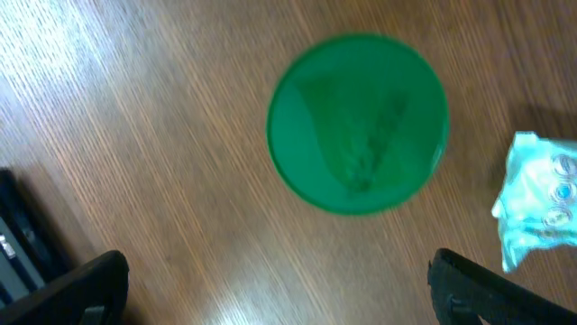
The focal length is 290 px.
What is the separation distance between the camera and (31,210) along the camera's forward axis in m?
0.201

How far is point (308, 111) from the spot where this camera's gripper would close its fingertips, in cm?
5.5

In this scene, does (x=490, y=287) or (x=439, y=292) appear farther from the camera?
(x=439, y=292)

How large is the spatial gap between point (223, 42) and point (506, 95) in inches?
7.12

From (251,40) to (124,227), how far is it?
152mm

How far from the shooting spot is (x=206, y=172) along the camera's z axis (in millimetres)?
195

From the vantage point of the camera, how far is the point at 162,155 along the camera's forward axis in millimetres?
193

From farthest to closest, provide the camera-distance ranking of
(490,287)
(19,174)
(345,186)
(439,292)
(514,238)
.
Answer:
(19,174) > (514,238) > (345,186) > (439,292) > (490,287)

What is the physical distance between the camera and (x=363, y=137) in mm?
108

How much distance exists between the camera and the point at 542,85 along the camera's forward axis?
18.1cm

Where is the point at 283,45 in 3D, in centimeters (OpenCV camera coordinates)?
(-0.3, -7.3, 18.1)

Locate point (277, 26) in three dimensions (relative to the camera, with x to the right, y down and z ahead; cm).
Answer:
(-0.7, -8.4, 17.9)

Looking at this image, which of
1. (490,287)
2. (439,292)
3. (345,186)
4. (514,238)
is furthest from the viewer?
(514,238)

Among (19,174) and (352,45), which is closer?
(352,45)

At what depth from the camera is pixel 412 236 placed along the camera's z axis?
199 mm

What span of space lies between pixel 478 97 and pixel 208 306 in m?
0.231

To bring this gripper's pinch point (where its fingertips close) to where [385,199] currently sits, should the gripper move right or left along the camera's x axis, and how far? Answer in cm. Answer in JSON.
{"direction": "right", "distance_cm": 3.8}

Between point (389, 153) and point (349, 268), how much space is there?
0.402 ft

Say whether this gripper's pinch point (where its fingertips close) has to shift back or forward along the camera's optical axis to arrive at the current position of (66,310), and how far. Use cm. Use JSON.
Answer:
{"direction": "back", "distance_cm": 2.9}

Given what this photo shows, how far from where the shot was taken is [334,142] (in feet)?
0.359

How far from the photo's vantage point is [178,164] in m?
0.194

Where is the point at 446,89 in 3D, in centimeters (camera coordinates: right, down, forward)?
(9.9, -4.6, 18.3)

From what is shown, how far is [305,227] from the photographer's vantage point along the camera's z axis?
200 millimetres

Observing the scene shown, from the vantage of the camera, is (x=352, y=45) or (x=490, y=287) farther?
(x=352, y=45)

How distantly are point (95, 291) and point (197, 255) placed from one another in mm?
132

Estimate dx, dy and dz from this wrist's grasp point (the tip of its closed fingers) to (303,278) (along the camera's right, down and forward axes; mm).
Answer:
(11, 47, 110)

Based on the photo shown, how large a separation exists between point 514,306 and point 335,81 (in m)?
0.081
